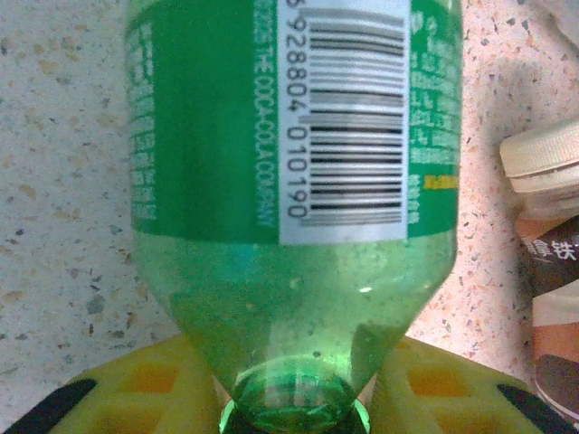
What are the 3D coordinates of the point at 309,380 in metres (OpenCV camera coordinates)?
(0.004, 0.028, 0.060)

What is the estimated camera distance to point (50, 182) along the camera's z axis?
8.6cm

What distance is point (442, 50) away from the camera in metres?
0.054

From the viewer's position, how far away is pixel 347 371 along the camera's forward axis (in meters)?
0.061

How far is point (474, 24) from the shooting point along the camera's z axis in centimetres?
12.0

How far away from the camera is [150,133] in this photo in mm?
53

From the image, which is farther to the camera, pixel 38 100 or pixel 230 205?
pixel 38 100

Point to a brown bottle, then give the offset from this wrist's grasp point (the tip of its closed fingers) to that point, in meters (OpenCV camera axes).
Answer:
(552, 298), offset (0.084, -0.007, 0.020)

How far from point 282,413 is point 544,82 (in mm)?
147

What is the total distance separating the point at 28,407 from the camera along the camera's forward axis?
8.8 centimetres

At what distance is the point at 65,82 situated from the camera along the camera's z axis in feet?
0.279

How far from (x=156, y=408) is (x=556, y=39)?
17.4cm

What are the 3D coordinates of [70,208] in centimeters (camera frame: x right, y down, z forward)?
(-5.5, -0.2, 8.8)

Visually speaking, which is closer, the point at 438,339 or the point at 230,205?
the point at 230,205

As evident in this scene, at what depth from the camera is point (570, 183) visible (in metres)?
0.103

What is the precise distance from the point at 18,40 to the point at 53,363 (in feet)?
0.260

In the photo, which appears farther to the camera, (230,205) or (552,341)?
(552,341)

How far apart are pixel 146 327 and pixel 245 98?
0.075 m
